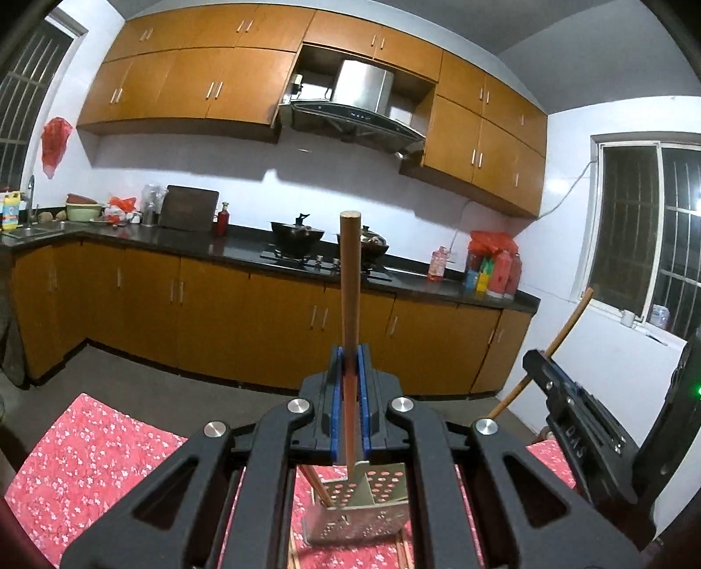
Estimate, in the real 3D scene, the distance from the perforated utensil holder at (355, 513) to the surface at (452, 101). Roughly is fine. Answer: Roughly 2.0 metres.
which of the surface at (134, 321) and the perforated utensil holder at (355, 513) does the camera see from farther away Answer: The surface at (134, 321).
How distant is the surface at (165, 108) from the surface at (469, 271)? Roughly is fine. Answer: Roughly 2.4 metres.
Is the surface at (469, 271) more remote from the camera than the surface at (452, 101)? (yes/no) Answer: Yes.
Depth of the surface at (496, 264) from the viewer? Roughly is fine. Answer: Roughly 1.8 metres.
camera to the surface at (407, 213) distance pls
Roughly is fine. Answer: Roughly 1.9 metres.
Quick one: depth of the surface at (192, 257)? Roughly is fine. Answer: Roughly 1.2 metres.
